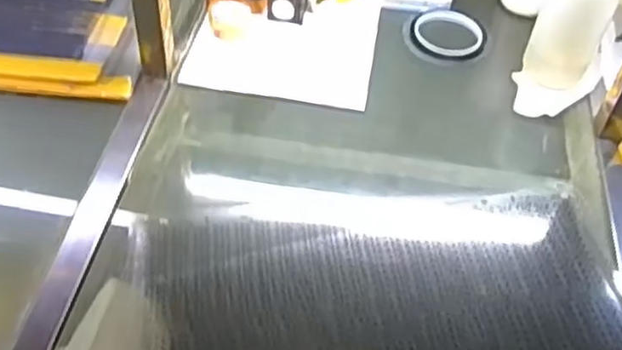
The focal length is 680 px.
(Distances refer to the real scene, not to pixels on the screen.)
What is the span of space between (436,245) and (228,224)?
7.73 inches

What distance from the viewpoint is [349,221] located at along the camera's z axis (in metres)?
0.652

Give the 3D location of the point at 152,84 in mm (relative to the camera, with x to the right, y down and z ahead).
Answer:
(-179, -102, 763)

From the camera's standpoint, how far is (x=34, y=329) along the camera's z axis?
21.97 inches

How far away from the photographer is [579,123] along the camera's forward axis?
0.773 metres

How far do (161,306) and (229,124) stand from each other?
22.9cm

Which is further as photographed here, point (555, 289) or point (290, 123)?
point (290, 123)

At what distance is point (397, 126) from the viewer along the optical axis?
0.737m

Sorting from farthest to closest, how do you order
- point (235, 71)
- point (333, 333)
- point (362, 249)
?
point (235, 71)
point (362, 249)
point (333, 333)

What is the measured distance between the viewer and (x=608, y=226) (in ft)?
2.197

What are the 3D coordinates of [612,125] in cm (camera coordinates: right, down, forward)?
(33.2, -5.5, 74.8)

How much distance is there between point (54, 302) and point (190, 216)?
0.465 feet

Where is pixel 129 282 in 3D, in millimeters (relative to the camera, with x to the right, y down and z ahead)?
(-160, 95, 599)

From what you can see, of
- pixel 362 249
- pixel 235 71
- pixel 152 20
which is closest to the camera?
pixel 362 249

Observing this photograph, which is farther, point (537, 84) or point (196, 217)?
point (537, 84)

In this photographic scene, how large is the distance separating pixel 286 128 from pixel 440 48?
23.7 centimetres

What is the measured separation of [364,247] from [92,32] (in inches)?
17.18

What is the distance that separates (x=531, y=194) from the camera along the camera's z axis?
2.251 ft

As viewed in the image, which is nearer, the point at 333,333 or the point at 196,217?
the point at 333,333

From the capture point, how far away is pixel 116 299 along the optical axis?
58.6 centimetres

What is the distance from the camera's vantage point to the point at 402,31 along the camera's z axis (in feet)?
2.794

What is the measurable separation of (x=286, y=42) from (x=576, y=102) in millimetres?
351

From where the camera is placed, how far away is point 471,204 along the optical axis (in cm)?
67.7
